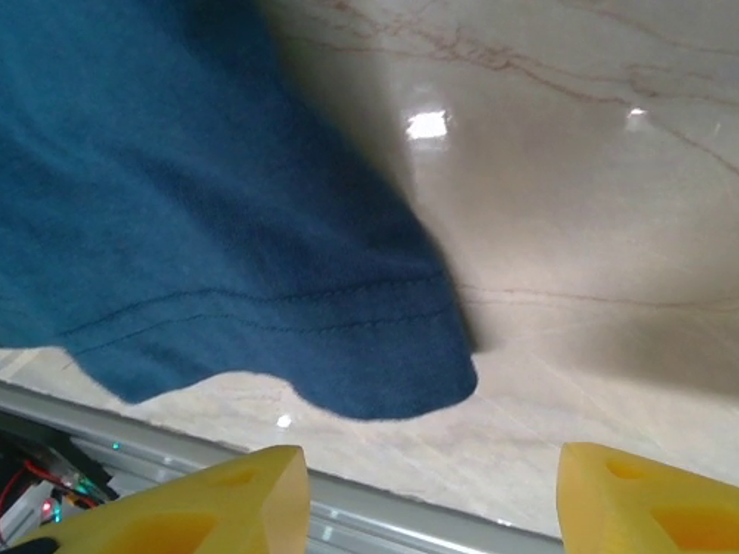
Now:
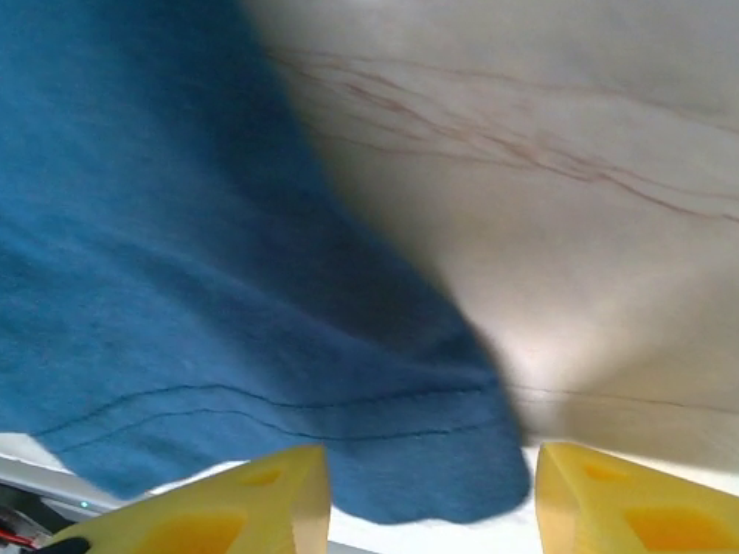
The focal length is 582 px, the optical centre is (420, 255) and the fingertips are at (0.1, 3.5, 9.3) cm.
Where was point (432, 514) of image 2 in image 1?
[384, 408]
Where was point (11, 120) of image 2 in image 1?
[30, 18]
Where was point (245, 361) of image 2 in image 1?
[230, 258]
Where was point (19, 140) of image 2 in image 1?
[38, 39]
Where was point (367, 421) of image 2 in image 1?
[330, 311]
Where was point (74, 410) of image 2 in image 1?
[89, 313]
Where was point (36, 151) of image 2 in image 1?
[52, 49]
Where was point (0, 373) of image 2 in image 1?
[26, 274]
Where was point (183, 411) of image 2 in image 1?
[182, 318]
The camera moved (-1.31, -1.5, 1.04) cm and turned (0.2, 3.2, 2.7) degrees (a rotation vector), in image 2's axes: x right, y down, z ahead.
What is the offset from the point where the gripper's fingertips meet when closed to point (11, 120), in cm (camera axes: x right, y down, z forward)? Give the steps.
Same point in image 1: (30, 18)
Lens distortion: small
Without the rotation = (30, 18) rotated by (-0.2, -3.2, -2.7) degrees = (-30, 31)
Disparity in y = 31 - 120 = -89 px
Pixels from centre = 31 - 255 = -224 px
Depth = (focal length * move down - pixels from centre * move ahead) / disparity = (582 * (-1.5) - (-224) * 1.04) / (-89) = (-873 - (-232.96)) / (-89) = -640.04 / (-89) = 7.2 cm
Right of the camera = (x - centre x) * depth / focal length = (11 - 420) * 7.2 / 582 = -5.1 cm
Down from the camera = (y - centre y) * depth / focal length = (120 - 255) * 7.2 / 582 = -1.7 cm
From the fingertips = (right, down, depth) - fingertips = (-5.1, -1.7, 7.2) - (0.1, 3.5, 9.3) = (-5.2, -5.2, -2.1) cm
Would closing now pinch that exact spot? no
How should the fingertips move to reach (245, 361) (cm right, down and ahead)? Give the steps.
Same point in image 1: (230, 258)
Lens distortion: small
Without the rotation = (230, 258) rotated by (-0.2, -3.2, -2.7) degrees = (194, 270)
Disparity in y = 270 - 361 = -91 px
Pixels from centre = 270 - 255 = 15 px
Depth = (focal length * move down - pixels from centre * move ahead) / disparity = (582 * (-1.5) - 15 * 1.04) / (-91) = (-873 - 15.6) / (-91) = -888.6 / (-91) = 9.8 cm
Right of the camera = (x - centre x) * depth / focal length = (245 - 420) * 9.8 / 582 = -2.9 cm
Down from the camera = (y - centre y) * depth / focal length = (361 - 255) * 9.8 / 582 = 1.8 cm
From the fingertips = (right, down, depth) - fingertips = (-2.9, 1.8, 9.8) - (0.1, 3.5, 9.3) = (-3.0, -1.7, 0.5) cm
Would closing now pinch that exact spot? maybe
